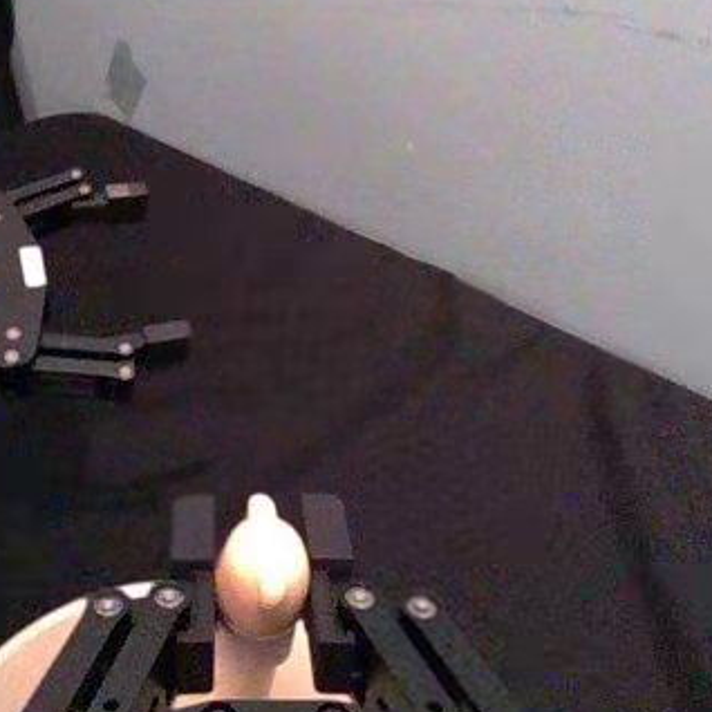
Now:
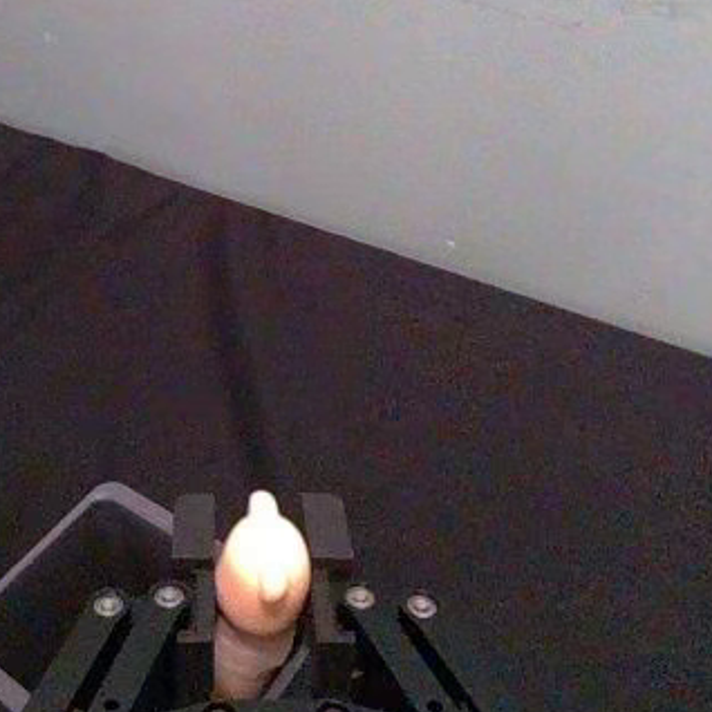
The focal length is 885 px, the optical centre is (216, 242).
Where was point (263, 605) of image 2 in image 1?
moved
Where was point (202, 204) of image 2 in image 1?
[572, 352]
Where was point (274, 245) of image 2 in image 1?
[666, 416]
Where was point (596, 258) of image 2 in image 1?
out of view
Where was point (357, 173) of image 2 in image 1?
out of view
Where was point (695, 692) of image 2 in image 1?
out of view
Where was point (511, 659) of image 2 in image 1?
out of view
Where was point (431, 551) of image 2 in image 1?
out of view
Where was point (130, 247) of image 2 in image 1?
[495, 390]
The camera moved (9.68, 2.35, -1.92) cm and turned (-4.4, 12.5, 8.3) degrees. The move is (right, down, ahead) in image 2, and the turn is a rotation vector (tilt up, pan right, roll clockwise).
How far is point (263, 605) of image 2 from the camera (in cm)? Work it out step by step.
Match in image 1: it moved, so can't triangulate
Estimated depth: about 14.0 cm
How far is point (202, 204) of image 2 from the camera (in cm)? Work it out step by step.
Match in image 1: (572, 352)
Lens distortion: small
Without the rotation = (572, 352) rotated by (4.4, -12.5, -8.3) degrees = (369, 243)
Parallax in x = 369 - 202 = 167 px
Pixels from centre = 369 - 216 = 153 px
Depth = (focal length * move right - pixels from centre * move ahead) / parallax = (885 * 9.68 - 153 * (-1.92)) / 167 = (8566.8 - (-293.76)) / 167 = 8860.56 / 167 = 53.1 cm
